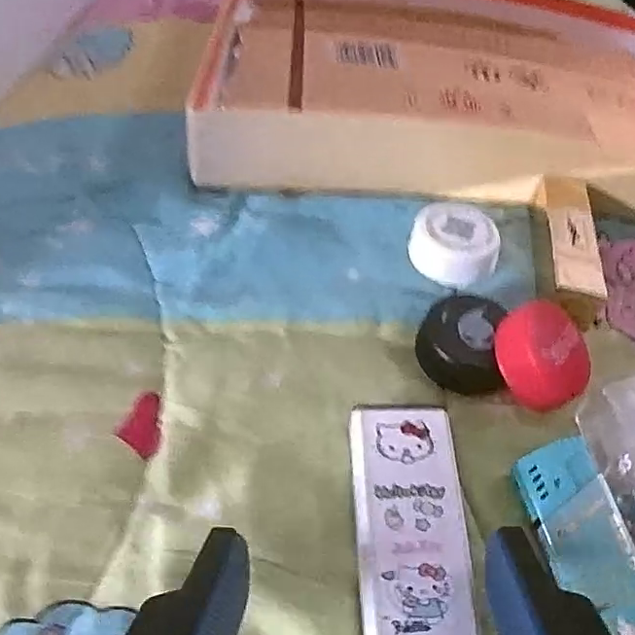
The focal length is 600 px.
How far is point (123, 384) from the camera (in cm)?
15.1
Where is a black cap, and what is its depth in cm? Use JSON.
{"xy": [454, 345], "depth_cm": 16.2}
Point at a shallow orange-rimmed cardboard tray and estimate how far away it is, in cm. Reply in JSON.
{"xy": [335, 73], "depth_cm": 25.9}
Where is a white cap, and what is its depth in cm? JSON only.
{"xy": [454, 244], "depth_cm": 18.5}
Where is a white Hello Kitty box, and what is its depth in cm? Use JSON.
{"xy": [411, 530], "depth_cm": 13.1}
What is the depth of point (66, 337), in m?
0.157
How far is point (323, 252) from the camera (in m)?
0.190
